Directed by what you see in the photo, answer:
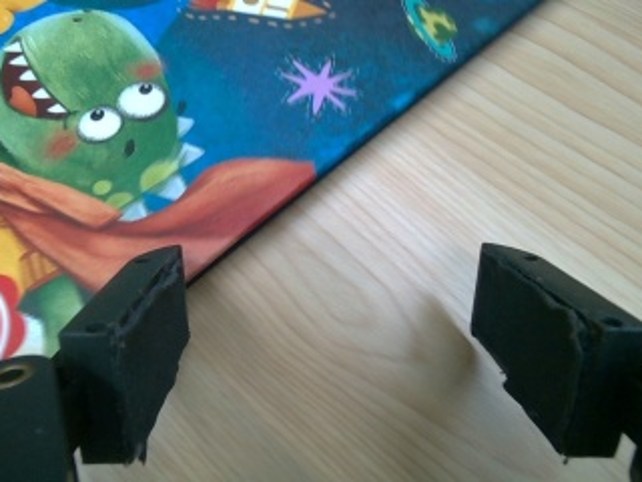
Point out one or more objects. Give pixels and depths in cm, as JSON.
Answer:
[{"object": "book", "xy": [119, 129], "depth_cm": 10.7}]

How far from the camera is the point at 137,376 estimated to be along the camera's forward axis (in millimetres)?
64

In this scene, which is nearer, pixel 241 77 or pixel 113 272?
pixel 113 272

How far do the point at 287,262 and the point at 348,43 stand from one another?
2.81 inches

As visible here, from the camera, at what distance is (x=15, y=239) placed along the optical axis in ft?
0.300

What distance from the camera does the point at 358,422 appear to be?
0.099 meters

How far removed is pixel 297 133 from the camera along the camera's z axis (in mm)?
113

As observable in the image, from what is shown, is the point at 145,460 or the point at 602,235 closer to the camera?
the point at 145,460

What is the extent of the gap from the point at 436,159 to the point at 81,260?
99 millimetres

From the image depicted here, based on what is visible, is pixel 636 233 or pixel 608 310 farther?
pixel 636 233

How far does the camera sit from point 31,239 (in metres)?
0.092

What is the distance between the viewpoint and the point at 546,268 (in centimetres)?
8.1

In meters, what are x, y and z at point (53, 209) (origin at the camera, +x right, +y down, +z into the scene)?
(-0.061, -0.007, 0.095)

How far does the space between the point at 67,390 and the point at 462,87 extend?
0.137 m

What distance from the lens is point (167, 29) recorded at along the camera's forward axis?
12.9 centimetres

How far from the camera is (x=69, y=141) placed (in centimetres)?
10.4

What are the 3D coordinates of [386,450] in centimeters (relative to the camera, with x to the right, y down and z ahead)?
(1.4, 4.6, 9.7)

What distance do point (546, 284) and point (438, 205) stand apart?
53 millimetres
